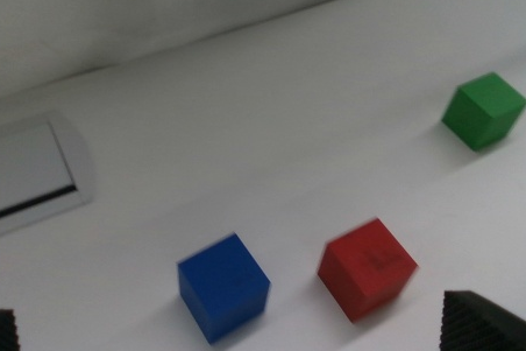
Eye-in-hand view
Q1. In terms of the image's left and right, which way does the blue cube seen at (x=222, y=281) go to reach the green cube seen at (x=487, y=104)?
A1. right

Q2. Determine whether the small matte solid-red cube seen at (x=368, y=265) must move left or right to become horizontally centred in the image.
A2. left

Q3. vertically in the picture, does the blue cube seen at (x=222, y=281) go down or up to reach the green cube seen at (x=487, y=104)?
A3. up

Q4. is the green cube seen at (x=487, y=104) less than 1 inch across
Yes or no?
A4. no

